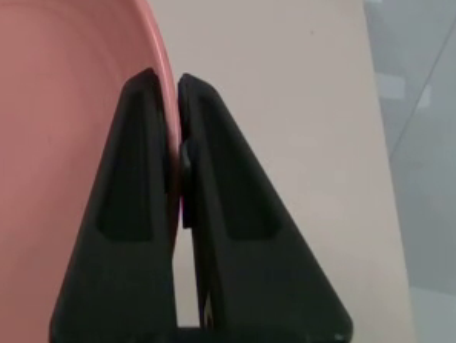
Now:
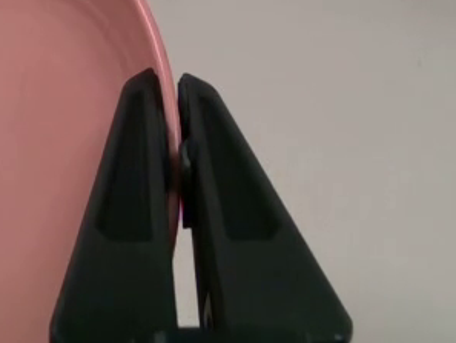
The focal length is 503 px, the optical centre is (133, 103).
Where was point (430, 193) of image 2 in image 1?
[313, 160]
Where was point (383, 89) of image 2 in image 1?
[275, 57]
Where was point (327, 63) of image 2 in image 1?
[224, 29]
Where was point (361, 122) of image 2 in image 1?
[252, 89]
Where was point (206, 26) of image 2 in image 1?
out of view
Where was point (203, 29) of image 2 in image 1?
out of view
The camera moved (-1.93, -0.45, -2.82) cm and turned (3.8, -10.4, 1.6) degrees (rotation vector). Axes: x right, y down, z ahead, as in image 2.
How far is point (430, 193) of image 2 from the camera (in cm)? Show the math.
Same point in image 1: (313, 160)
Lens distortion: small
With the camera's turn undone = (313, 160) rotated by (-3.8, 10.4, -1.6) degrees = (429, 194)
Disparity in x = 429 - 430 = -1 px, too small to triangulate
Estimated depth ≈ 34.8 cm
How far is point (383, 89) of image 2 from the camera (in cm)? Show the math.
Same point in image 1: (275, 57)
Lens distortion: small
With the camera's turn undone = (275, 57) rotated by (-3.8, 10.4, -1.6) degrees = (378, 83)
Disparity in y = 83 - 89 = -6 px, too small to triangulate
Estimated depth ≈ 43.8 cm
